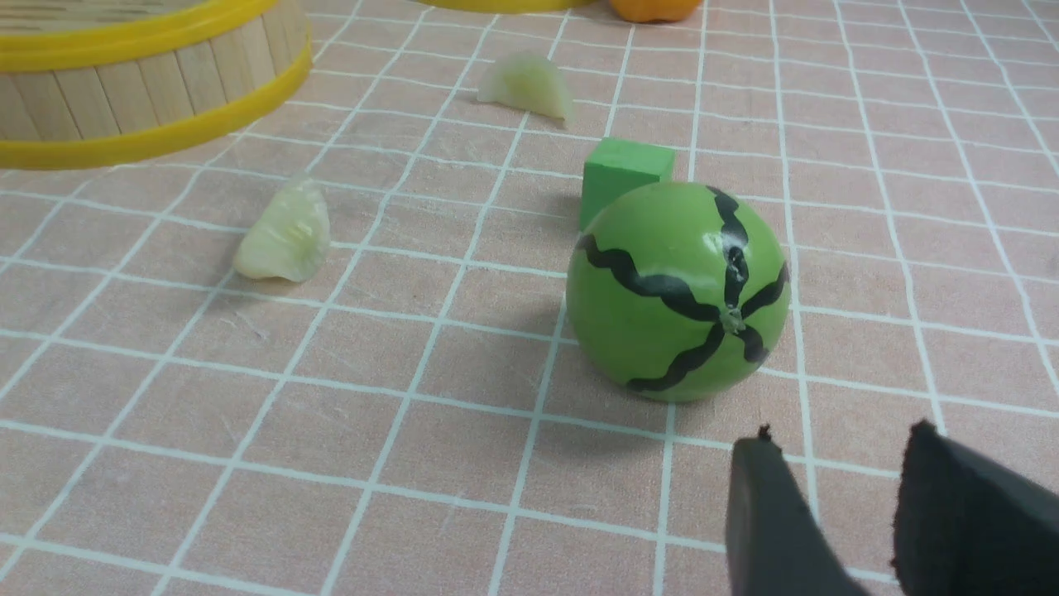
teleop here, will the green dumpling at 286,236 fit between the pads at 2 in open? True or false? true
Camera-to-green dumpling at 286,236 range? 13 in
